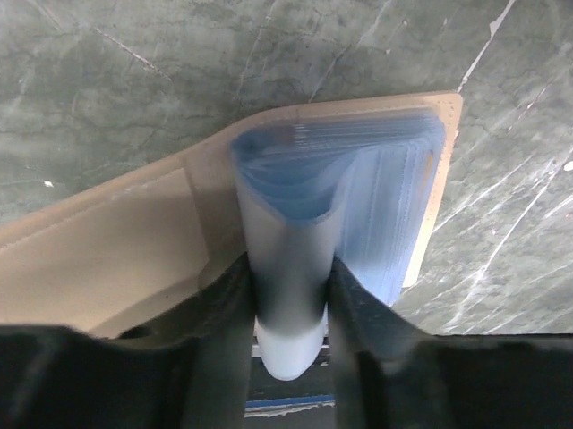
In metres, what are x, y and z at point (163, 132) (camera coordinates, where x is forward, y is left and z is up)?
(0.122, 0.038, 0.025)

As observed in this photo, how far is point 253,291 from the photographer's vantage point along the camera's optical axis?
11.5 centimetres

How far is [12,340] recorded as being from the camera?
35 millimetres

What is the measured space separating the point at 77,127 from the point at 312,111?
0.071 metres

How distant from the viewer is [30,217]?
0.131 meters

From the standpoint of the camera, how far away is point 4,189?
0.124 m

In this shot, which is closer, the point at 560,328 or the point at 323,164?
the point at 323,164

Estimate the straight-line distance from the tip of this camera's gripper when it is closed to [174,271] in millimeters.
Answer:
46

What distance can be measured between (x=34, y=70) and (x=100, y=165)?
0.103 feet

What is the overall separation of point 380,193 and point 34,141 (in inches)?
4.28

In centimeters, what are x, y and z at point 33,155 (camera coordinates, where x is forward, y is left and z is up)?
(11.9, 7.5, 1.7)

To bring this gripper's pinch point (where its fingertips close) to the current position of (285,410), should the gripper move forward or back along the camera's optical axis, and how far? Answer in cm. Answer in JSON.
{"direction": "forward", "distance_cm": 11.1}

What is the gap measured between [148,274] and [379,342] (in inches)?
4.15

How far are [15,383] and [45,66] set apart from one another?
98 millimetres

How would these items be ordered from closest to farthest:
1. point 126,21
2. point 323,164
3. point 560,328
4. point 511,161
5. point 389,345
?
point 389,345, point 126,21, point 323,164, point 511,161, point 560,328

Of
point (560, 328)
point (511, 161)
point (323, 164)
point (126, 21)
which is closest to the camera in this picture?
point (126, 21)

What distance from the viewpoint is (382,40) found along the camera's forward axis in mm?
117

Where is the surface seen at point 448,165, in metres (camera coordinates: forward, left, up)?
(0.156, -0.067, 0.020)

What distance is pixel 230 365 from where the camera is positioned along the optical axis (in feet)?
0.291

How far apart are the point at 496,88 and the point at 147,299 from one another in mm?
155

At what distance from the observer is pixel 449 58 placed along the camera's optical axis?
0.126 m

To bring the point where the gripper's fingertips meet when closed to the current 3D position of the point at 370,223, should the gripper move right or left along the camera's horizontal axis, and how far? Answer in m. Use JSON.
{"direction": "right", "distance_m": 0.028}

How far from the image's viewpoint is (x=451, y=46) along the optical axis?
12.3 centimetres

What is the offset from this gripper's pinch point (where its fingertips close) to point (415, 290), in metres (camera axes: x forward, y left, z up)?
(0.061, -0.069, -0.024)

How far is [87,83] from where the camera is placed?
10.9 centimetres

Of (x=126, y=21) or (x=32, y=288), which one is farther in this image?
(x=32, y=288)

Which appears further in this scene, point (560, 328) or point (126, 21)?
point (560, 328)
